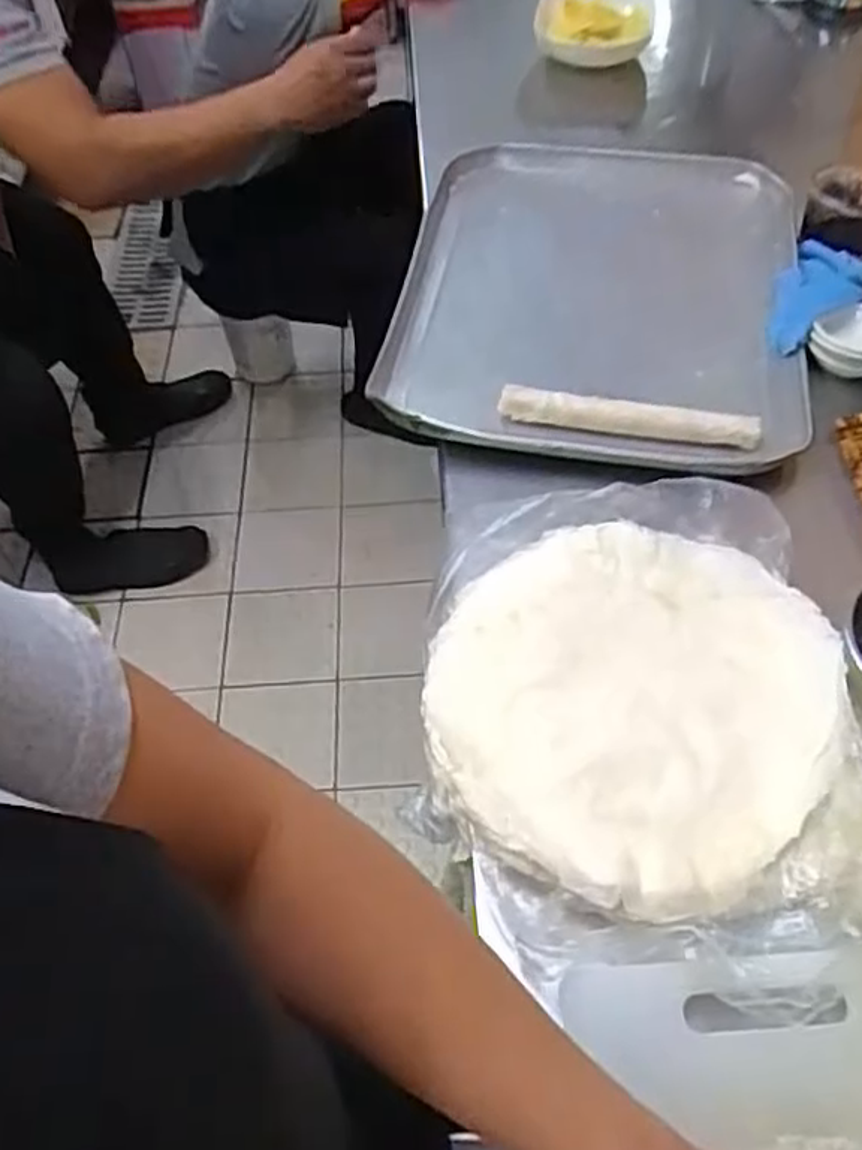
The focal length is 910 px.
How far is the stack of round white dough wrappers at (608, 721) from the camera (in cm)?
56.5
